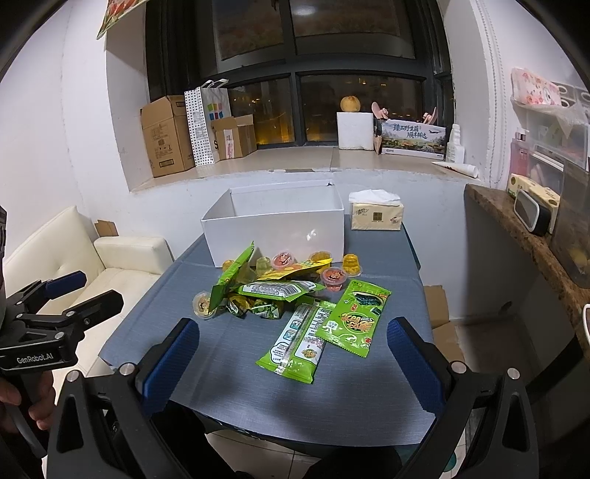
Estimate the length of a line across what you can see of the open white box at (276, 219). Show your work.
Physical size ≈ 27.9 cm
Endpoints: (201, 223), (344, 217)
Size in pixels = √((344 - 201)² + (223 - 217)²) = 143 px
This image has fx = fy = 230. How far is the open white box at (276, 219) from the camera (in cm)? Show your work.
Distance = focal length × physical size / size in pixels = 230 × 27.9 / 143 = 44.9 cm
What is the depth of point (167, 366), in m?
0.074
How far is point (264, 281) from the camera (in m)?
0.367
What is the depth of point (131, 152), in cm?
79.8
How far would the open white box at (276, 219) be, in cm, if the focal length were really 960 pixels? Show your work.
Distance = focal length × physical size / size in pixels = 960 × 27.9 / 143 = 187.3 cm
